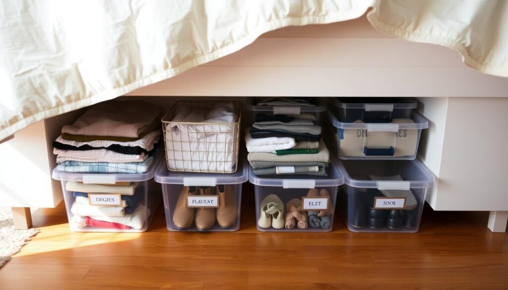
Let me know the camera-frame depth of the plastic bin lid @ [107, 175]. About 2.17 m.
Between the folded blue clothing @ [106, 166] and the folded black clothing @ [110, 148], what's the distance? Estimated: 0.06 m.
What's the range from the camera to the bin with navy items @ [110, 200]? It's roughly 2.18 m from the lens.
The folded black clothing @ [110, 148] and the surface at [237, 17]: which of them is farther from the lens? The folded black clothing @ [110, 148] lies farther out.
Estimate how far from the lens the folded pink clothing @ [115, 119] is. I'd estimate 2.30 m.
